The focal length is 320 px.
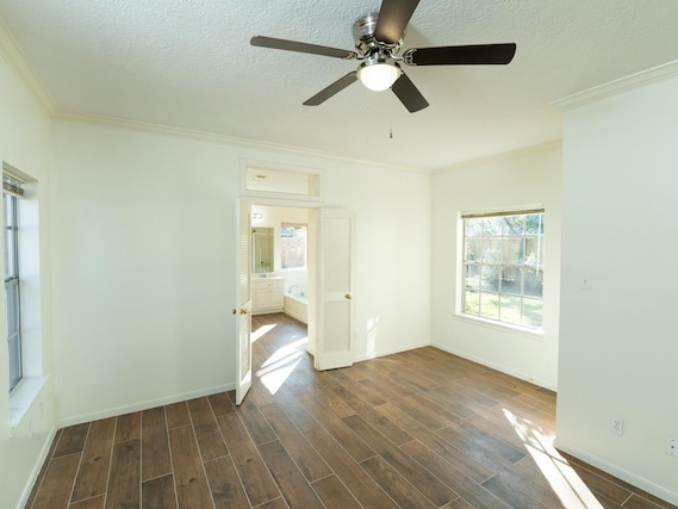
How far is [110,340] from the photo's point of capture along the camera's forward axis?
9.62 ft

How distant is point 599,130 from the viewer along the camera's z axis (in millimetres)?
2290

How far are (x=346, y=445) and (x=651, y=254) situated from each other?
2.54 m

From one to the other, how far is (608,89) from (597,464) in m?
2.65

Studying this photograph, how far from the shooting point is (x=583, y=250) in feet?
7.82

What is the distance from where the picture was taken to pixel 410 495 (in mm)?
2042

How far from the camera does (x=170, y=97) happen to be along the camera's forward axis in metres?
2.44

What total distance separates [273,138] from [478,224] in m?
2.92

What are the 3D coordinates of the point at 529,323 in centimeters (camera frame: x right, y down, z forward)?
(228, 83, 383)

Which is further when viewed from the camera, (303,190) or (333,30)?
(303,190)

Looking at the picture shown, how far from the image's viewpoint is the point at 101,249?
9.47ft

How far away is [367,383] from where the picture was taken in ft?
12.1

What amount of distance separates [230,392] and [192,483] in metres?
1.31

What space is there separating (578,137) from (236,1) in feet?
8.07

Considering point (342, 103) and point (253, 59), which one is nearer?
point (253, 59)

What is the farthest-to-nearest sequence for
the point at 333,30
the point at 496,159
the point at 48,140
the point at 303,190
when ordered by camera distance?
the point at 303,190, the point at 496,159, the point at 48,140, the point at 333,30

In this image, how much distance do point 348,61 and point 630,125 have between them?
1940 mm

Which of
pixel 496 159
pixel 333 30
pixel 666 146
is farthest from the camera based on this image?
pixel 496 159

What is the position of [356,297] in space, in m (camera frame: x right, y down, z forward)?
(0.24, 0.58, 4.34)

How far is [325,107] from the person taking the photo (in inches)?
102

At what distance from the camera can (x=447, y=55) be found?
138cm

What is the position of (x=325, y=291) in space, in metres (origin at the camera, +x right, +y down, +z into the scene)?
(-0.16, 0.46, 4.02)

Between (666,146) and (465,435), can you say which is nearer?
(666,146)
